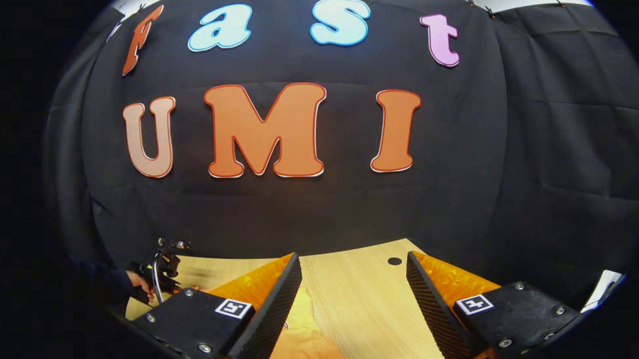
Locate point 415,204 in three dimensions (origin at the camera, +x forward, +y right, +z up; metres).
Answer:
(0.698, 0.343, -0.107)

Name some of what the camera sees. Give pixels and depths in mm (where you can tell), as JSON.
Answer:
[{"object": "table", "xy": [359, 309], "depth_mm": 414}, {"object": "shirt", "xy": [307, 358]}]

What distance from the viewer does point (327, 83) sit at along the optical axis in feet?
1.734

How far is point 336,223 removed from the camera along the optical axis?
2.160 ft

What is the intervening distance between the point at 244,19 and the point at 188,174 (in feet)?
1.818

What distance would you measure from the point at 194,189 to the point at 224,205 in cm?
10.8

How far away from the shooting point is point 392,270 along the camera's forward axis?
1.850ft

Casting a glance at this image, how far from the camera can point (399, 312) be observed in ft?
1.252

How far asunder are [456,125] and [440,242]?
56.8 cm

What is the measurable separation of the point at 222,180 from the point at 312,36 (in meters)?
0.542

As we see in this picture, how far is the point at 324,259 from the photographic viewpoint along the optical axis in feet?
2.179

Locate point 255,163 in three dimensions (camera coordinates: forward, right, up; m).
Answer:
(0.555, -0.175, 0.046)

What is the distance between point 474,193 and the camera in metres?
0.719

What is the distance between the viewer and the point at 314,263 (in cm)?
64.9

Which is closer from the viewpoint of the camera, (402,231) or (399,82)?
(399,82)

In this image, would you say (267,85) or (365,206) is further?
(365,206)

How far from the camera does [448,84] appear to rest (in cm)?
59.8
